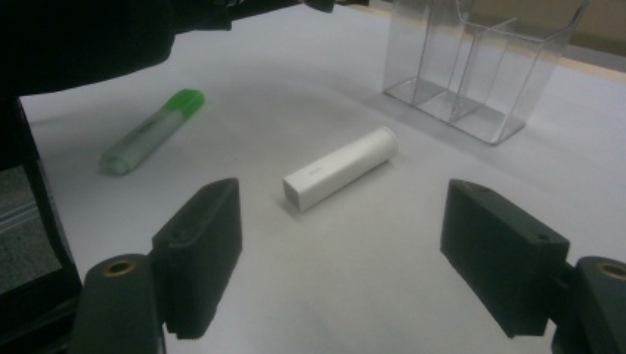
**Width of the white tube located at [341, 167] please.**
2.3 centimetres

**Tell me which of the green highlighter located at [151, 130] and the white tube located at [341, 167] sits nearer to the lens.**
the white tube

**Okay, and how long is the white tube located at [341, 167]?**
9.2 centimetres

